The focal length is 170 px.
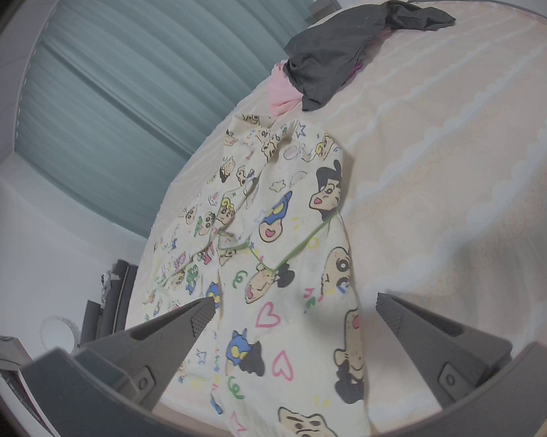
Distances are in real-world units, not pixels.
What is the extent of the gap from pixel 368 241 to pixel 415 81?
0.754 feet

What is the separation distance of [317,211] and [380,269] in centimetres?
7.0

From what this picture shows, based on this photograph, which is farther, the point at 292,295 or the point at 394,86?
the point at 394,86

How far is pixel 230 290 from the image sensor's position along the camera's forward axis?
0.580 ft

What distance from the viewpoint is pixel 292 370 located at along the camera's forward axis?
0.306ft

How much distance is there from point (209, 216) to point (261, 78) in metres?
1.441

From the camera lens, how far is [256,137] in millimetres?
331

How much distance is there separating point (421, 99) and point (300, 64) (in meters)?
0.270

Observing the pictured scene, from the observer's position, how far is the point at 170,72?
1.009 meters

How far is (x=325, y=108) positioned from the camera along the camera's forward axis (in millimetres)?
251

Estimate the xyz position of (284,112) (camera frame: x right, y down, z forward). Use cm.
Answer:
(2.1, -25.1, 36.6)

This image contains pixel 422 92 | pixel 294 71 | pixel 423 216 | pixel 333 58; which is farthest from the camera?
pixel 294 71

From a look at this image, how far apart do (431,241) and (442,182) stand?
48 mm

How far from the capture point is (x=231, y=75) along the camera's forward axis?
1130 mm

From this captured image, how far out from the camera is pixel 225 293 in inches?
7.15

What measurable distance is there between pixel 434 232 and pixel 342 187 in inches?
3.58

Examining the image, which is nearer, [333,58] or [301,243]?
[301,243]

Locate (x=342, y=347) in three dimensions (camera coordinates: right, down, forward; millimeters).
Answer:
(41, 81, 87)

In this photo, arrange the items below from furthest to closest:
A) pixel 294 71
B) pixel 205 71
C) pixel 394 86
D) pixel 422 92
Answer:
pixel 205 71 > pixel 294 71 > pixel 394 86 > pixel 422 92

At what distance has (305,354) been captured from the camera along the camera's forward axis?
94 mm

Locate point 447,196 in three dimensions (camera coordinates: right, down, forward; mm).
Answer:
(122, -15, 85)

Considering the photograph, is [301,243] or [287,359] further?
[301,243]

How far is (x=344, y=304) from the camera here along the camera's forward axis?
100 mm
